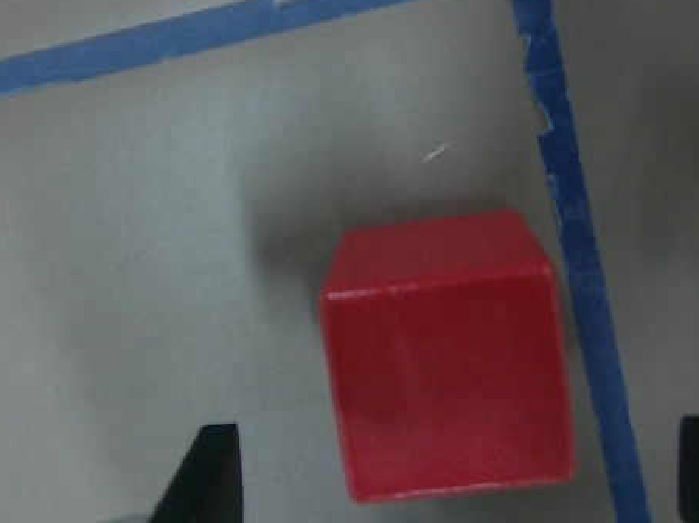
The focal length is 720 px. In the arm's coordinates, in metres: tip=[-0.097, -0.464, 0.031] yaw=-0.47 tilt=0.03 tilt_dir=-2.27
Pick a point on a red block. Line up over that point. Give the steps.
Red block: pixel (441, 314)
Where the gripper would land: (454, 436)
Offset right in the picture ≈ -0.003 m
Offset up in the picture ≈ 0.033 m
Picture right, in the arm's axes = (cos(yaw), sin(yaw)) = (cos(-0.47), sin(-0.47)) = (0.892, -0.453)
Picture up, in the arm's axes = (-sin(yaw), cos(yaw)) = (0.453, 0.892)
Move = offset right · picture right + offset up · picture up = -0.003 · (0.892, -0.453) + 0.033 · (0.453, 0.892) = (0.012, 0.031) m
Target = tip + move = (-0.097, -0.464) + (0.012, 0.031) = (-0.085, -0.433) m
Distance to move = √(0.012² + 0.031²) = 0.033 m
Lined up already (within 0.02 m)? 0.033 ≥ 0.02, so no
